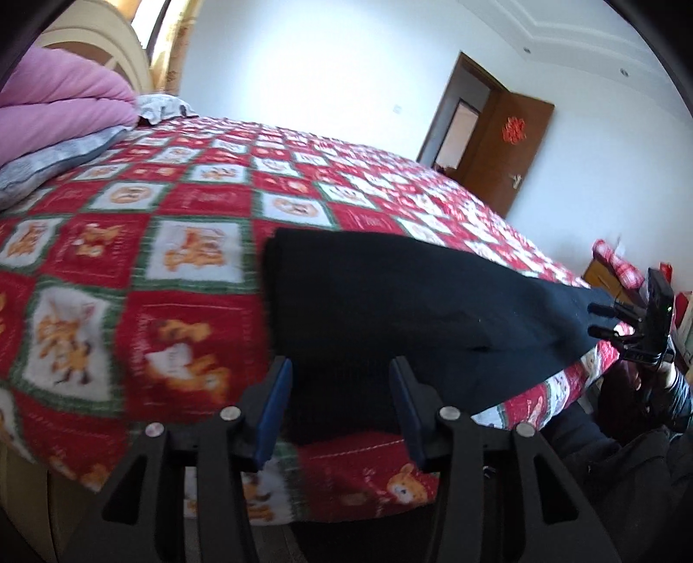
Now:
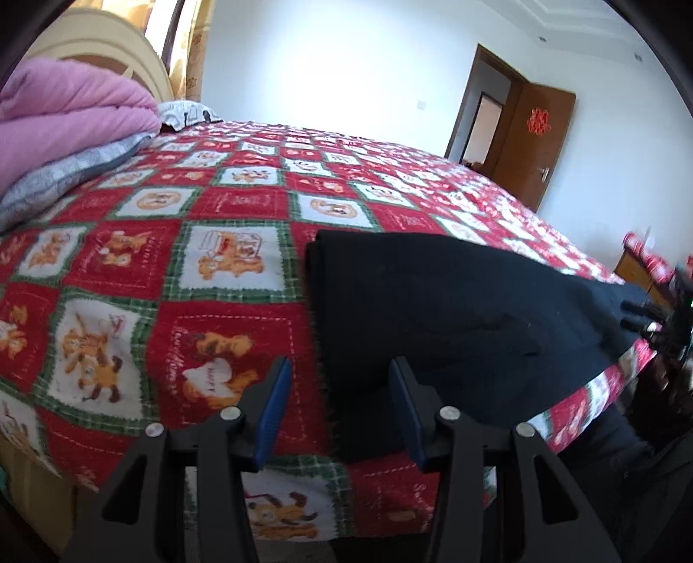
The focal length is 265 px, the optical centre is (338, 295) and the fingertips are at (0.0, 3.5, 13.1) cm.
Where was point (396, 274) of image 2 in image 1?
[348, 271]
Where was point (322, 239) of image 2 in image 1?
[281, 236]
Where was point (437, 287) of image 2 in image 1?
[388, 285]
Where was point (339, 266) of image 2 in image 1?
[294, 262]
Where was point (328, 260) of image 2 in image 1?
[285, 255]
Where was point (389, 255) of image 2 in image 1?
[343, 253]
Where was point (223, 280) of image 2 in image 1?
[186, 272]
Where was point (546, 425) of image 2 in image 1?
[501, 418]
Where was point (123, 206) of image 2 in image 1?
[97, 199]
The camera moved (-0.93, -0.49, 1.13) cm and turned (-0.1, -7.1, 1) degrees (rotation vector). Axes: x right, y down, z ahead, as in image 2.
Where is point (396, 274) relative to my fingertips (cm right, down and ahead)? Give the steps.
In image 1: (348, 271)
Lens distortion: too large to triangulate
Depth ≈ 17.9 cm
Right of the camera = (x - centre x) · depth / focal length = (396 - 338) · 17.9 / 265 = 3.9 cm
Down from the camera = (y - centre y) · depth / focal length = (274 - 295) · 17.9 / 265 = -1.4 cm
Offset = (right, down, depth) - fingertips = (3.9, -1.4, 17.9) - (0.0, 3.5, 13.1) = (3.9, -4.9, 4.8) cm
Between the fingers? no
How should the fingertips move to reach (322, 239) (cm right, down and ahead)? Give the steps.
In image 1: (281, 236)
Lens distortion: small
With the camera's turn undone = (281, 236) rotated by (0.1, 7.1, -1) degrees = (314, 237)
Shift in x = 314 - 322 = -8 px, too small to triangulate
Depth ≈ 18.6 cm
Right of the camera = (x - centre x) · depth / focal length = (322 - 338) · 18.6 / 265 = -1.1 cm
Down from the camera = (y - centre y) · depth / focal length = (239 - 295) · 18.6 / 265 = -3.9 cm
Offset = (right, down, depth) - fingertips = (-1.1, -3.9, 18.6) - (0.0, 3.5, 13.1) = (-1.1, -7.4, 5.5) cm
Between the fingers? no
